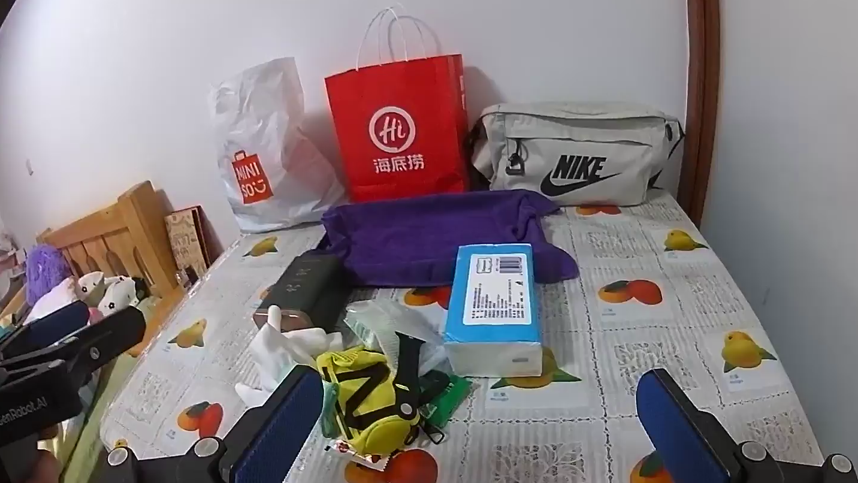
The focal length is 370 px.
- If you set the grey Nike bag at 587,151 next to the blue tissue pack on a table, which would be smaller?
= blue tissue pack
- In image coordinates, is the grey Nike bag at 587,151 located right or left of the red paper bag at 398,114?
= right
- Looking at the frame, which way is the blue tissue pack from the grey Nike bag at 587,151, up or down?
= down
